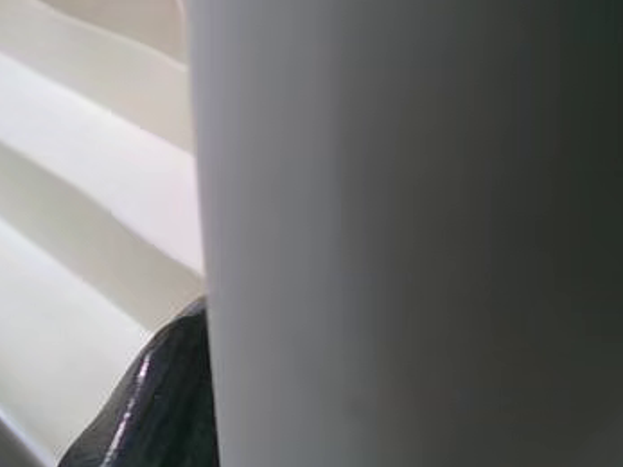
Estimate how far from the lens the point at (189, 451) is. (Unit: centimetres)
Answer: 6.0 centimetres
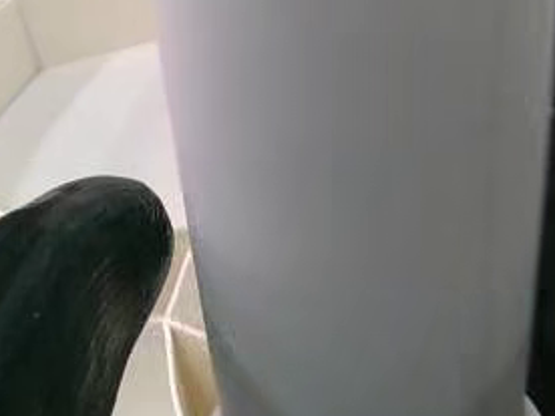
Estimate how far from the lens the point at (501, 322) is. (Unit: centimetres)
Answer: 8.7 centimetres
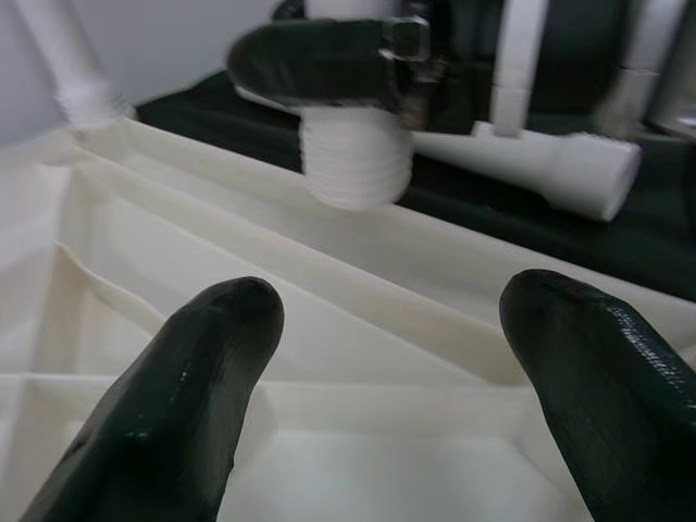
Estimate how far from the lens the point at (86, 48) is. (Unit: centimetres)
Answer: 34.7 centimetres
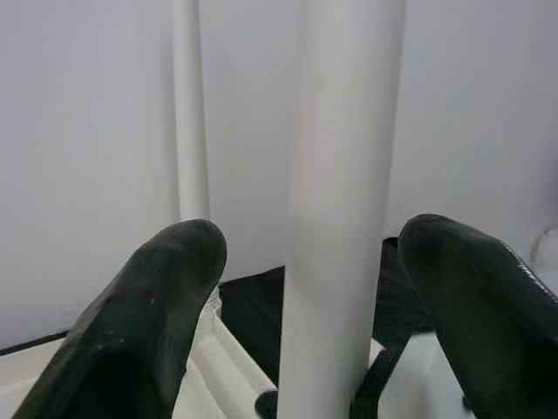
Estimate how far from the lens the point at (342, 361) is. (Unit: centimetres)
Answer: 11.8 centimetres
